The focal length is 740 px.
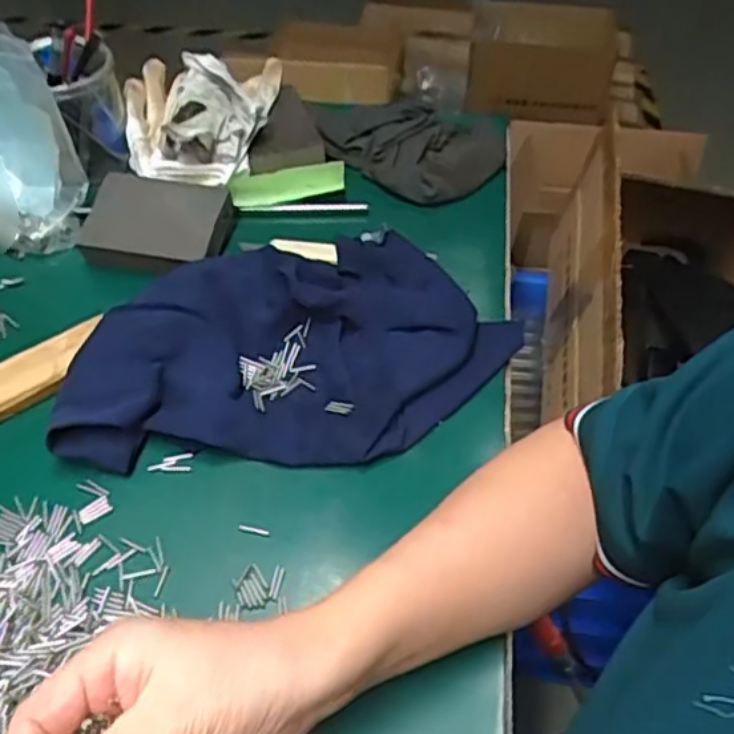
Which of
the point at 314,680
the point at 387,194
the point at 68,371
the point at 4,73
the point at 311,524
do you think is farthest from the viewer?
the point at 387,194

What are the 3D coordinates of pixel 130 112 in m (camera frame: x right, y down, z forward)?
(-0.198, -0.213, 0.619)

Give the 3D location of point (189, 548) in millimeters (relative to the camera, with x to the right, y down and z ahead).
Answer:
(-98, 101, 409)

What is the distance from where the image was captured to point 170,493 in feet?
1.412

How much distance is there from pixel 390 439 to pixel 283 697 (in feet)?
0.630

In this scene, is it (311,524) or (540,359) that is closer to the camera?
(311,524)

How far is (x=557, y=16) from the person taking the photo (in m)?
1.479

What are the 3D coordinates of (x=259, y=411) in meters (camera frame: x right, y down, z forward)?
(-0.067, 0.028, 0.463)

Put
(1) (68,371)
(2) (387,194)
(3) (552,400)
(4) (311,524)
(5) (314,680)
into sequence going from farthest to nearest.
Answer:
(3) (552,400), (2) (387,194), (1) (68,371), (4) (311,524), (5) (314,680)

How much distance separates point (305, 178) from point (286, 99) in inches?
3.92

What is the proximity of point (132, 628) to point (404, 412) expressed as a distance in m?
0.220

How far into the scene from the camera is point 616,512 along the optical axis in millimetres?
333

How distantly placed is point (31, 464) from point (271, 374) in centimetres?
15.4

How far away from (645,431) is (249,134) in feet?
1.350

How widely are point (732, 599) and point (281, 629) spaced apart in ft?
0.550

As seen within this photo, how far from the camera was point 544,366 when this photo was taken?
2.705 ft

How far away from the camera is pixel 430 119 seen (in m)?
0.643

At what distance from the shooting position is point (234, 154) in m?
0.587

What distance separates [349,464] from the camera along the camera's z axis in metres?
0.438

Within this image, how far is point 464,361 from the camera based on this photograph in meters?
0.482

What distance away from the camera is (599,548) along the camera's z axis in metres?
0.360

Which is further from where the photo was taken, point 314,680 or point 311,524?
point 311,524

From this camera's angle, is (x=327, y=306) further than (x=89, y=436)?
Yes
